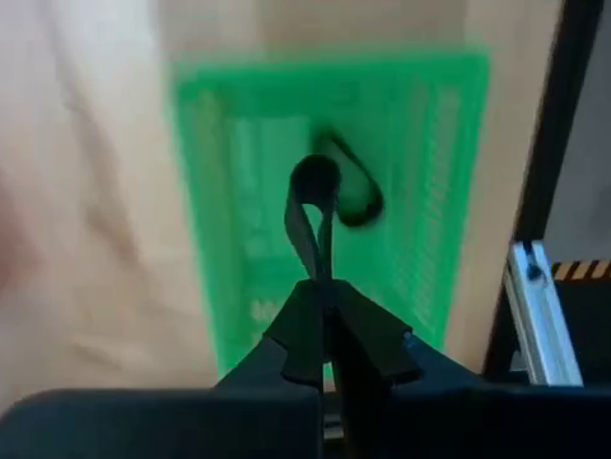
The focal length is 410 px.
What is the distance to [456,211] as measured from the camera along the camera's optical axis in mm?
245

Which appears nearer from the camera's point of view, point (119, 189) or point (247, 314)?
point (119, 189)

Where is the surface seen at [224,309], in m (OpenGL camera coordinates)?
(-0.051, -0.050, -0.257)

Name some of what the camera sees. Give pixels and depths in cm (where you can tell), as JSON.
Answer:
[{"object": "black rubber band", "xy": [308, 203]}, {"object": "green basket", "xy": [252, 191], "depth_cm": 22.3}]

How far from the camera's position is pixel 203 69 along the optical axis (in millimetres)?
192

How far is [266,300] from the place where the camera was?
0.840ft

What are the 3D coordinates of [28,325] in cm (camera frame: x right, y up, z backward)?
(-17.4, -6.0, -24.6)

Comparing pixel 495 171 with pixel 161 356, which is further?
pixel 161 356

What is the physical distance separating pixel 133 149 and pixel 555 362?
0.27 metres

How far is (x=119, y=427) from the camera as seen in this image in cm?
3.4

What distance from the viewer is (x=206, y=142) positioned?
0.682 feet

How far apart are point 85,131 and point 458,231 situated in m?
0.21

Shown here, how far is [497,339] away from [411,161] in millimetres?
158

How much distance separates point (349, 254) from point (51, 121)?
0.569 ft

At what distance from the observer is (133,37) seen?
0.596 feet

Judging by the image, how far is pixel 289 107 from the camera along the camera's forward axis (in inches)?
8.07

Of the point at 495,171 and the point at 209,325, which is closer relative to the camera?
the point at 495,171

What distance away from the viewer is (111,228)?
22.3cm
